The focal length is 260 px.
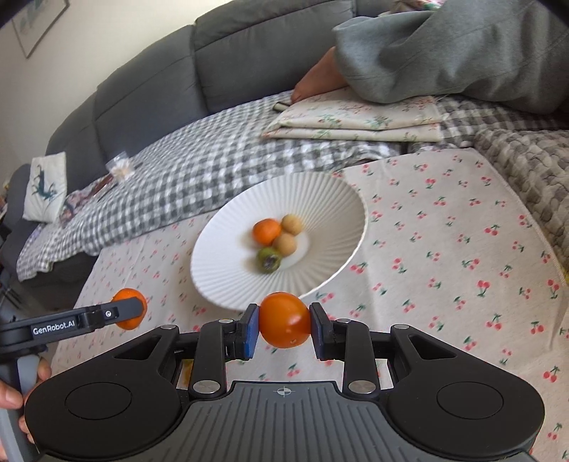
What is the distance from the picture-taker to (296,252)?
0.319 m

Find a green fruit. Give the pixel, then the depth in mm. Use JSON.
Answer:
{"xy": [269, 259], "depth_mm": 297}

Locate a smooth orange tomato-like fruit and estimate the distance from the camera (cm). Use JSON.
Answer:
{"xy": [283, 320], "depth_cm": 12.7}

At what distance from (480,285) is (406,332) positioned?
0.596 ft

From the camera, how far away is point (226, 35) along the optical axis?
70.8 centimetres

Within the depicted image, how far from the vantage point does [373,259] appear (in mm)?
276

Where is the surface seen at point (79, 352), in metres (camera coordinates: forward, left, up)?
(0.344, 0.374, -0.193)

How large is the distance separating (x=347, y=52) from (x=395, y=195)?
0.285 meters

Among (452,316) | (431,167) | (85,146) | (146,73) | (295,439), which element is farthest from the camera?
(85,146)

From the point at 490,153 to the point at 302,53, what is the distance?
64.8cm

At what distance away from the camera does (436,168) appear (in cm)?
30.9

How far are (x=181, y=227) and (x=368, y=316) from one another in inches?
14.57

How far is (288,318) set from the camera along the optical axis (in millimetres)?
127

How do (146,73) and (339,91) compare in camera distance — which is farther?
(146,73)

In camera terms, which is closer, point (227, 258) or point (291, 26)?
point (227, 258)

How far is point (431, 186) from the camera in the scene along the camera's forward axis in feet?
0.985

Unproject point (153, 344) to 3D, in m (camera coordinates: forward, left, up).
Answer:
(0.079, 0.045, -0.034)

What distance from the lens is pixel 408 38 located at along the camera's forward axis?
0.984 feet

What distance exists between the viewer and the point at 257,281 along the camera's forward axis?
29.6 centimetres
